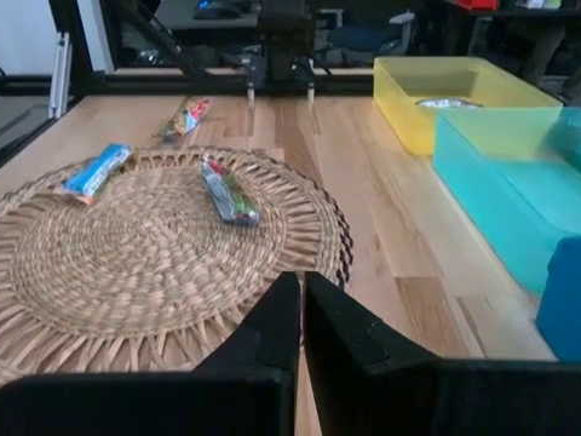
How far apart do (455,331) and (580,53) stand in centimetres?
298.4

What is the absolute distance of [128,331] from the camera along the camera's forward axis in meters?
0.27

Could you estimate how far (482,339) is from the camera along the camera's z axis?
273 millimetres

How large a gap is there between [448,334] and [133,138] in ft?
1.66

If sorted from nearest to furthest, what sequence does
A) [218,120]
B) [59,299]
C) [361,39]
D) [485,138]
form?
[59,299]
[485,138]
[218,120]
[361,39]

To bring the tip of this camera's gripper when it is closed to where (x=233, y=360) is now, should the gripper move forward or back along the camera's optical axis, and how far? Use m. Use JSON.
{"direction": "back", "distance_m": 0.058}

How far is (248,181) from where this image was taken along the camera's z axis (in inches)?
17.03

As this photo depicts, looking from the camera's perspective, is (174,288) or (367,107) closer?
(174,288)

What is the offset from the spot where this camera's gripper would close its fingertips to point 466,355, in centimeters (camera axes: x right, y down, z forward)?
(11.8, 8.0, 15.2)

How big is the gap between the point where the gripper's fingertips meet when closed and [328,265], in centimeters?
22.1

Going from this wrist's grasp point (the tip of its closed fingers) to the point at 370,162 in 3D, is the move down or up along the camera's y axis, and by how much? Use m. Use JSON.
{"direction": "up", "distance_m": 0.097}

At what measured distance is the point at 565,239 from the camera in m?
0.26

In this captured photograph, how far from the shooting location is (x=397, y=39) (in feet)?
7.79

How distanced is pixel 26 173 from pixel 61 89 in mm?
250

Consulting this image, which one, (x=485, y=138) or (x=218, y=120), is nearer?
(x=485, y=138)

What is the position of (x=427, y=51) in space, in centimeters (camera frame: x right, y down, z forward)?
(93.3, -113.2, 246.7)

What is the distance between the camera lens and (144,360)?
24.9 centimetres

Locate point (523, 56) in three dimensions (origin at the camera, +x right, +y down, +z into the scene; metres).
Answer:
(1.461, -1.017, 2.291)

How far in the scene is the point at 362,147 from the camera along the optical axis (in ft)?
1.81

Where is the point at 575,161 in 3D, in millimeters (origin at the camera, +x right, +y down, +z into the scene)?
(375, -74, 479)

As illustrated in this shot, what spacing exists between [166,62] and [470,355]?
81.7 centimetres

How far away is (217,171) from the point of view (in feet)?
1.34

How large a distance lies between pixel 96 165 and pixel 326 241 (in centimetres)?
28.7

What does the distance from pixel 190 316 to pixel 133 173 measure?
0.24 m

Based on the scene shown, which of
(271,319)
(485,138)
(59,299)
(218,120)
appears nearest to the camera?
(271,319)

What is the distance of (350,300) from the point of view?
76mm

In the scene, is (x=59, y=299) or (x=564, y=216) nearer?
(x=59, y=299)
